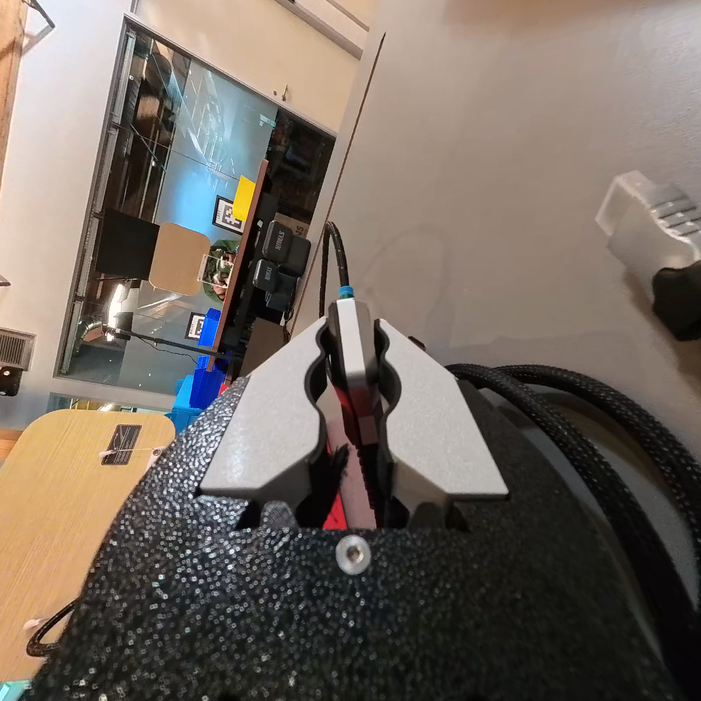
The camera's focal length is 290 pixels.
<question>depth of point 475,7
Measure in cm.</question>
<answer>Approx. 23.5 centimeters</answer>
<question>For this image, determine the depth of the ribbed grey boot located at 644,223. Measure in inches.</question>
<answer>Approx. 3.2 inches</answer>
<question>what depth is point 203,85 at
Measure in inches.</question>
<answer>Approx. 125.0 inches</answer>
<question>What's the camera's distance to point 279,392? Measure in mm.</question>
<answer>Approx. 89 millimeters</answer>
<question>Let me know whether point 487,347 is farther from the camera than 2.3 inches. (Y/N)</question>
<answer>Y</answer>
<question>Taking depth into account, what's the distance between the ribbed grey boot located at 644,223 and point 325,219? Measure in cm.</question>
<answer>Approx. 52.2 centimeters</answer>
